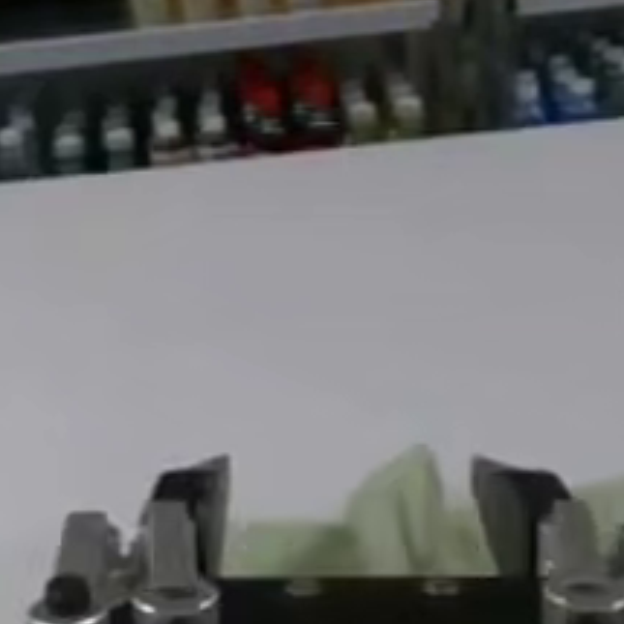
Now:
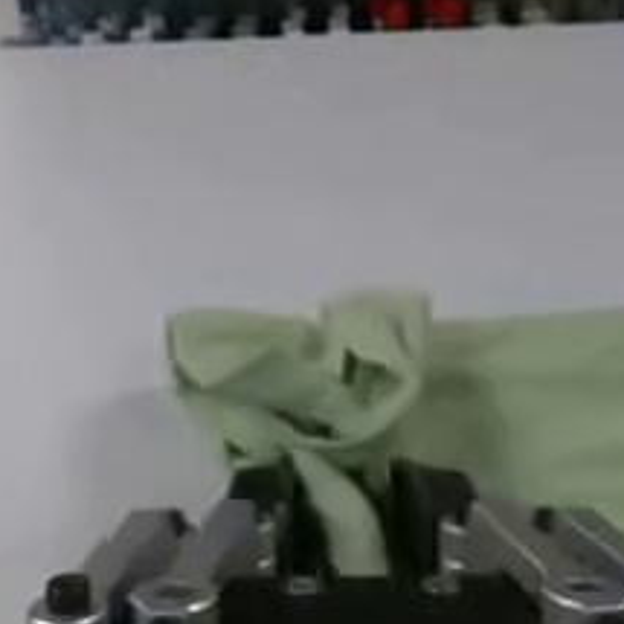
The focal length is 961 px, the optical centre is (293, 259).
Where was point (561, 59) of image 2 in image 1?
[451, 177]
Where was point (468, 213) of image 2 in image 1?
[390, 368]
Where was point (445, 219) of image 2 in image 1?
[368, 376]
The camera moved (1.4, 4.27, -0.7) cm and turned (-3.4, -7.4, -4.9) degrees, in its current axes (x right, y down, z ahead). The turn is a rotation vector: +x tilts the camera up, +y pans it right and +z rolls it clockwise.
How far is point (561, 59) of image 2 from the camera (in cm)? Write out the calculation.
In image 1: (451, 177)
Lens distortion: small
With the camera's turn undone = (451, 177) rotated by (3.4, 7.4, 4.9) degrees = (593, 136)
Parallax in y = 136 - 59 = 77 px
Pixels from centre = 136 - 259 = -123 px
Depth = (focal length · move down - pixels from centre · move ahead) / parallax = (961 · 4.27 - (-123) · (-0.7)) / 77 = (4103.47 - 86.1) / 77 = 4017.37 / 77 = 52.2 cm
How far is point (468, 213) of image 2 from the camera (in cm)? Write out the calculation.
In image 1: (390, 368)
Lens distortion: small
With the camera's turn undone = (390, 368) rotated by (3.4, 7.4, 4.9) degrees = (509, 326)
Parallax in y = 326 - 213 = 113 px
Pixels from centre = 326 - 259 = 67 px
Depth = (focal length · move down - pixels from centre · move ahead) / parallax = (961 · 4.27 - 67 · (-0.7)) / 113 = (4103.47 - (-46.9)) / 113 = 4150.37 / 113 = 36.7 cm
